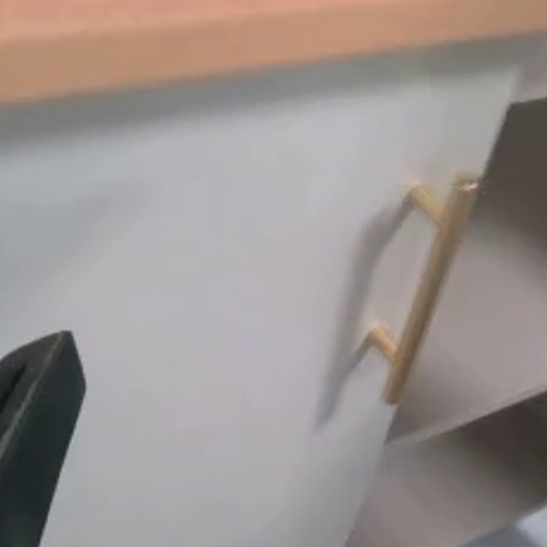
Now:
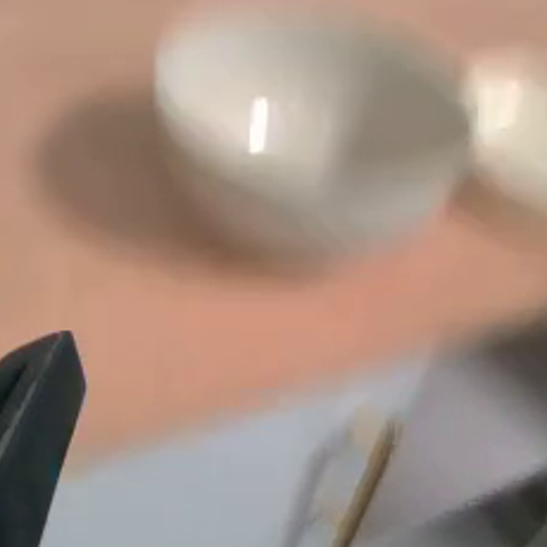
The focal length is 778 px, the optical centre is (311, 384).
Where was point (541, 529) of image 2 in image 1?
out of view
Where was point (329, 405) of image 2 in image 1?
[383, 127]
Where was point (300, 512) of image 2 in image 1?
[345, 334]
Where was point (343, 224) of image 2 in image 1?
out of view
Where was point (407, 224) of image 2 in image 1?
out of view
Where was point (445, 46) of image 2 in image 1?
out of view
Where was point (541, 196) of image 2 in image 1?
out of view
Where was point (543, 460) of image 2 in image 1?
out of view
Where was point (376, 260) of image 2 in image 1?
out of view
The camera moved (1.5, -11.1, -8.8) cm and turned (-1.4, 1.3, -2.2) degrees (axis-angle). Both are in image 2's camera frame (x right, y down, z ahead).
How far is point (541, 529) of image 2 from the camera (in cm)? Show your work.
Match in image 1: out of view, so can't triangulate
Estimated depth ≈ 95.6 cm
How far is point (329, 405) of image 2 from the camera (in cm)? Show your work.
Match in image 1: (383, 127)
Lens distortion: small
Without the rotation = (383, 127) rotated by (1.4, -1.3, 2.2) degrees = (376, 109)
Shift in y = 109 − 405 = -296 px
Pixels from centre = 109 − 384 = -275 px
Depth = (focal length × move down − pixels from centre × move ahead) ÷ shift = (778 × (-11.1) − (-275) × (-8.8)) ÷ (-296) = (-8635.8 − 2420) ÷ (-296) = -11055.8 ÷ (-296) = 37.4 cm
